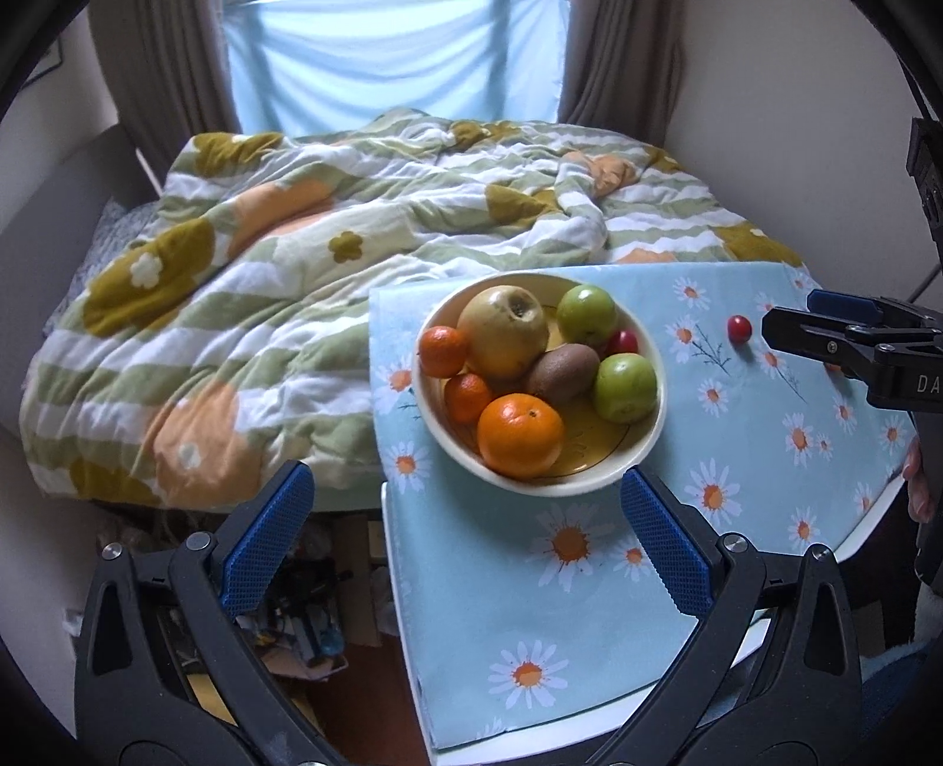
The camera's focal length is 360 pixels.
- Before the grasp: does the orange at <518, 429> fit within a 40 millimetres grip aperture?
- no
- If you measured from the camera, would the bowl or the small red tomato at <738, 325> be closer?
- the bowl
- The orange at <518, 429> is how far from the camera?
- around 219 millimetres
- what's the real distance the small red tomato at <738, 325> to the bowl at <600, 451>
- around 230 millimetres
